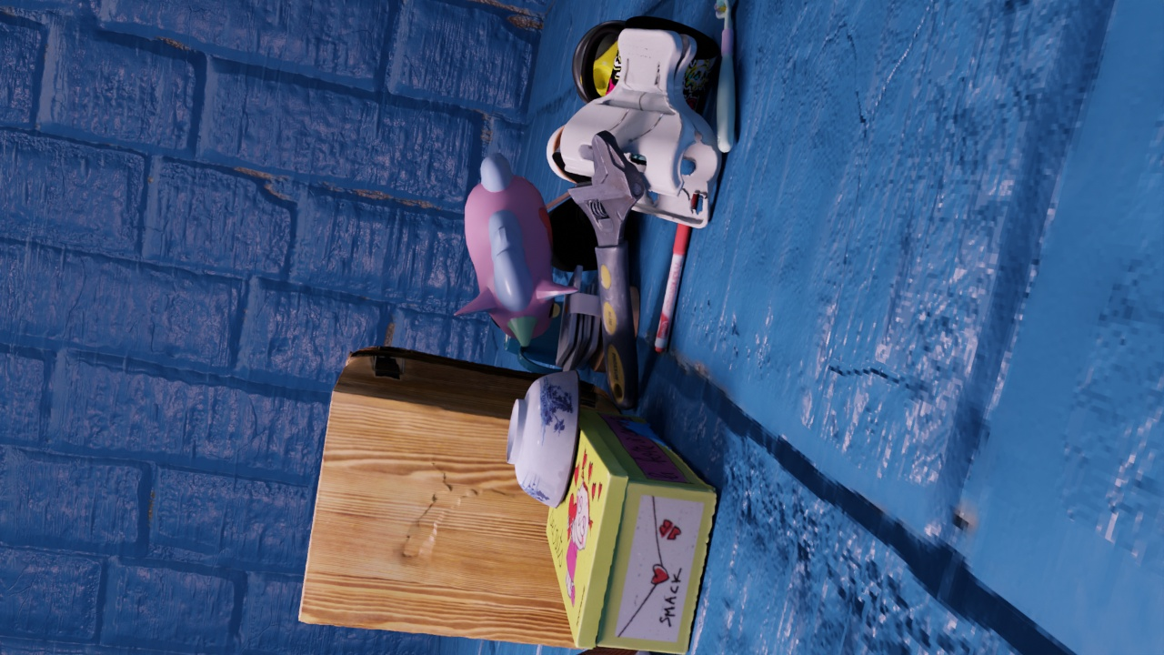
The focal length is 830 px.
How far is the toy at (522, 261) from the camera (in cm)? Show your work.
Edge pixels: (494, 153), (524, 346)
Actual size ≈ 20.3 cm
Size in pixels = √((524 - 494)² + (346 - 153)²) = 195 px
Depth = focal length × actual size / size in pixels = 830 × 20.3 / 195 = 86.4 cm
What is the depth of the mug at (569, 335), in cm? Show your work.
Edge pixels: (594, 295), (525, 366)
Actual size ≈ 12.3 cm
Size in pixels = √((594 - 525)² + (366 - 295)²) = 99 px
Depth = focal length × actual size / size in pixels = 830 × 12.3 / 99 = 103.1 cm
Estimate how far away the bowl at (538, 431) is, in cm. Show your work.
Edge pixels: (562, 371), (550, 507)
Actual size ≈ 11.2 cm
Size in pixels = √((562 - 550)² + (507 - 371)²) = 137 px
Depth = focal length × actual size / size in pixels = 830 × 11.2 / 137 = 67.9 cm
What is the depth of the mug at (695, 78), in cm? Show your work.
Edge pixels: (573, 54), (718, 70)
Actual size ≈ 12.7 cm
Size in pixels = √((718 - 573)² + (70 - 54)²) = 146 px
Depth = focal length × actual size / size in pixels = 830 × 12.7 / 146 = 72.2 cm
